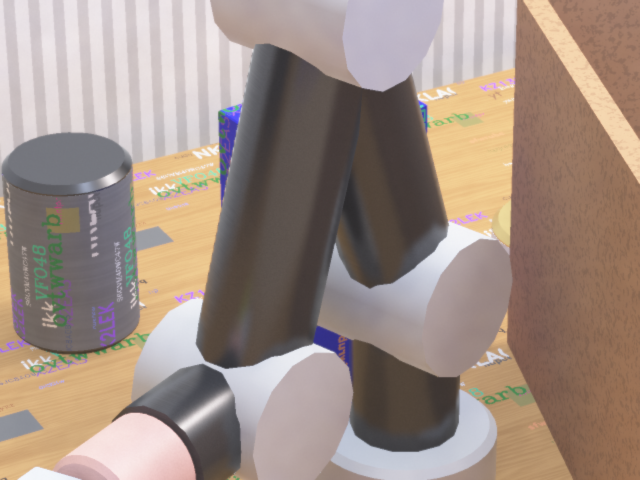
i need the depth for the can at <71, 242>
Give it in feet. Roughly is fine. 5 ft.
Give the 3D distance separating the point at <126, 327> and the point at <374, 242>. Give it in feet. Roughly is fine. 1 ft.
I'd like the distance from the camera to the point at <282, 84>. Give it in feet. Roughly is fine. 4 ft.
